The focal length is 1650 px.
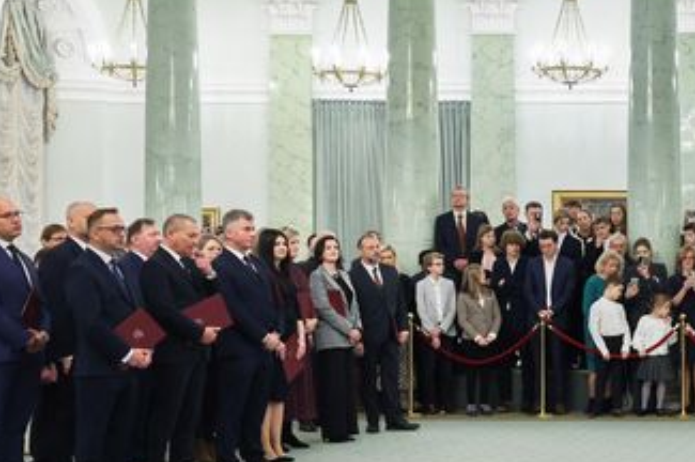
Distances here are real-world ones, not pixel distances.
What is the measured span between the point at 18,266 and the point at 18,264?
21mm

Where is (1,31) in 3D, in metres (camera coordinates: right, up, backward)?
(-4.64, 2.68, -22.65)

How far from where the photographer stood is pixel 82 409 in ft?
33.2

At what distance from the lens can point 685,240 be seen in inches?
676

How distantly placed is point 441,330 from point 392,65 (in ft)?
11.9

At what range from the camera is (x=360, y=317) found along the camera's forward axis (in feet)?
48.6

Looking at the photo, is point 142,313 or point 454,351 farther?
point 454,351

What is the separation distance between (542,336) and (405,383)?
1562 mm

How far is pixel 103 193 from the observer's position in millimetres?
25533

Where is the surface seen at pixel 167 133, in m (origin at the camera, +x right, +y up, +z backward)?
(-2.05, 1.11, -19.16)

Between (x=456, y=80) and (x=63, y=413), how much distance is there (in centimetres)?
1488

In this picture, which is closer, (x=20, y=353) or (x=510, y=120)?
(x=20, y=353)

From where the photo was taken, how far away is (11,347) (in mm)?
10126

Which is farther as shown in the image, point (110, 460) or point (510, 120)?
point (510, 120)

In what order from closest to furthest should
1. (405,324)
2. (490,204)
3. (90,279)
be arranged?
(90,279), (405,324), (490,204)

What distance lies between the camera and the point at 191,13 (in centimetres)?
1930

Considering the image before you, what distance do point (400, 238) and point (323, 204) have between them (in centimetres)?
727

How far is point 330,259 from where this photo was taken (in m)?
14.2

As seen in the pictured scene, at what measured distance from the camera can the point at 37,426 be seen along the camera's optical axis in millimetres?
11777

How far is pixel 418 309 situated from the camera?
16615mm

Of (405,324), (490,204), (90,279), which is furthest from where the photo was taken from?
(490,204)

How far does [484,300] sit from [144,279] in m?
6.48

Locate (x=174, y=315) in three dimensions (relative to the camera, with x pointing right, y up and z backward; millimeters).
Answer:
(-1096, -537, -10570)
